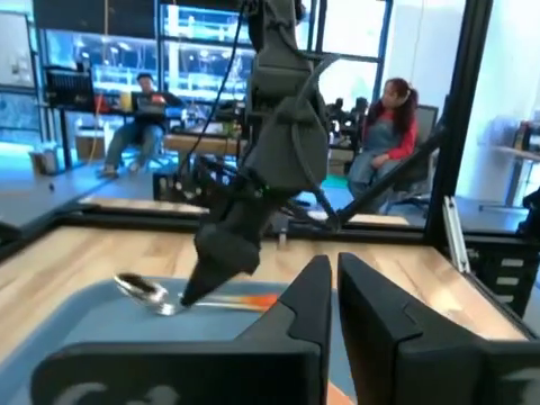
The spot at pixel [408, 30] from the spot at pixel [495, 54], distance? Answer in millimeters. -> around 959 millimeters
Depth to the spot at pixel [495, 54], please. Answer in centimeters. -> around 372.3 centimeters
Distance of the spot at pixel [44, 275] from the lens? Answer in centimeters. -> around 52.5 centimeters
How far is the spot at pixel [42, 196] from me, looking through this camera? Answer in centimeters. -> around 315.5 centimeters
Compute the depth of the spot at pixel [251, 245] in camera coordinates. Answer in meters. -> around 0.307 meters
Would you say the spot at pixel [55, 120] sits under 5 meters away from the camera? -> yep
